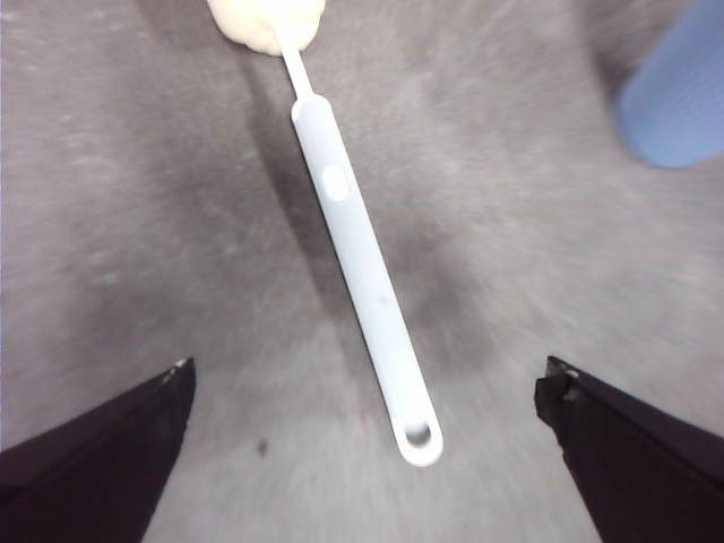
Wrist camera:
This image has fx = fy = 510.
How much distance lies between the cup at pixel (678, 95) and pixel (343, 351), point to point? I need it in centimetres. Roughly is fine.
19 centimetres
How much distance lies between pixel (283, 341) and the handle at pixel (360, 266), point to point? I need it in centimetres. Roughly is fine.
5 centimetres
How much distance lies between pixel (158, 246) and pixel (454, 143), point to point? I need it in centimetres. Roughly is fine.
15 centimetres
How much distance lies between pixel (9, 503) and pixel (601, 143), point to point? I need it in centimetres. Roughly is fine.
29 centimetres
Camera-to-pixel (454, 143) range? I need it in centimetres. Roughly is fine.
26 centimetres
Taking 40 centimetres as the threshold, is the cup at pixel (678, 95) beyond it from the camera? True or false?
false
